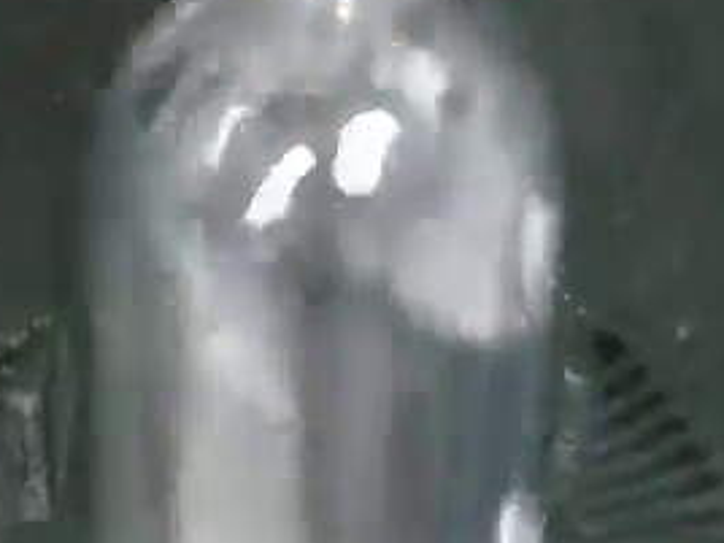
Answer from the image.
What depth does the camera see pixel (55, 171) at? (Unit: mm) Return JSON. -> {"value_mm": 129}
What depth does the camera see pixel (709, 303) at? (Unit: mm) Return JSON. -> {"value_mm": 144}
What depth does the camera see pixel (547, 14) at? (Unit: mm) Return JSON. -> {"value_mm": 130}
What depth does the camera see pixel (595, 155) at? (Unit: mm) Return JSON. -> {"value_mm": 136}
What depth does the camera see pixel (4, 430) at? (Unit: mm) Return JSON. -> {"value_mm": 106}
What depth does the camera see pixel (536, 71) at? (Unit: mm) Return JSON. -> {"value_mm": 132}
